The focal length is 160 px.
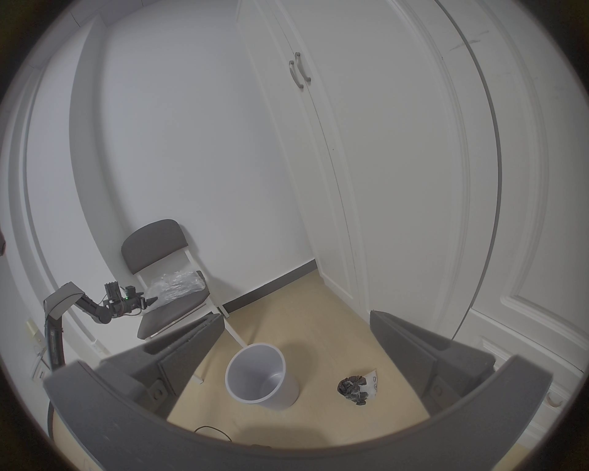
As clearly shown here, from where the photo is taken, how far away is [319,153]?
1.582 feet

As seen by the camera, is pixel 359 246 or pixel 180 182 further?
pixel 180 182

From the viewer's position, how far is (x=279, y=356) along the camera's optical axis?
1.601ft

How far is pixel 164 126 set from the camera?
2.123 ft

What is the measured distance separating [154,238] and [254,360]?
809 mm

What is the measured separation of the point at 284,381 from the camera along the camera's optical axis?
391 mm

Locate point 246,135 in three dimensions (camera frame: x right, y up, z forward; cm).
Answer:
(-29.2, 61.0, 84.9)

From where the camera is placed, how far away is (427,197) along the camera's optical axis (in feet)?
0.763

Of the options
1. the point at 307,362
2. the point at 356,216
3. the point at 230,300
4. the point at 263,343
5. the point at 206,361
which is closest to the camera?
the point at 356,216

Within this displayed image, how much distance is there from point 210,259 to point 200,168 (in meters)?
0.565

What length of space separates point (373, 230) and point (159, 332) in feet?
2.858

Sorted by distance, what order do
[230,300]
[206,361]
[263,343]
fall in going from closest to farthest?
[263,343] → [206,361] → [230,300]

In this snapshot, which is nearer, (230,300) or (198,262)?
(198,262)

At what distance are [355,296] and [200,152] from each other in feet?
3.698

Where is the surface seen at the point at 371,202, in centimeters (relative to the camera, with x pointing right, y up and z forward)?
(19.8, 8.6, 37.5)

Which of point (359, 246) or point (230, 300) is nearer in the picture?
point (359, 246)

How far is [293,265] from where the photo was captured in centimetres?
119.3

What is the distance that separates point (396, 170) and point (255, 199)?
836 millimetres

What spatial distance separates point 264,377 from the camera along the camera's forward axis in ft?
1.836

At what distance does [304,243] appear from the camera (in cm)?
117.8

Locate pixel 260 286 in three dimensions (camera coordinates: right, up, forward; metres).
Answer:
(-0.245, -0.368, 1.131)

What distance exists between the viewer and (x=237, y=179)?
0.899m

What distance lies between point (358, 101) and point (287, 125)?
1.253 ft
